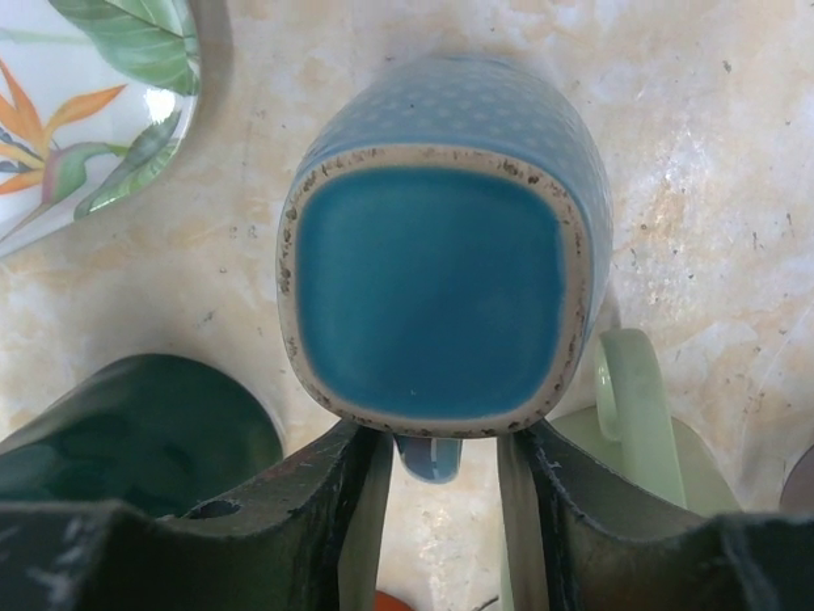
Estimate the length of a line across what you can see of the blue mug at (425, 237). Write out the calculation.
Physical size ≈ 5.4 cm
Endpoints: (309, 151), (581, 353)
Apparent size = √((581 - 309)² + (353 - 151)²) = 339 px
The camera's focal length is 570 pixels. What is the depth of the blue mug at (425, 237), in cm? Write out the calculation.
Depth = focal length × physical size / apparent size = 570 × 5.4 / 339 = 9.1 cm
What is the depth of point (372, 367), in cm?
9.4
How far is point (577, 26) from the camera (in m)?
0.166
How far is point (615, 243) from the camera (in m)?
0.189
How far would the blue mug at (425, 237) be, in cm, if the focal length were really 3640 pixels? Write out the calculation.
Depth = focal length × physical size / apparent size = 3640 × 5.4 / 339 = 58.0 cm
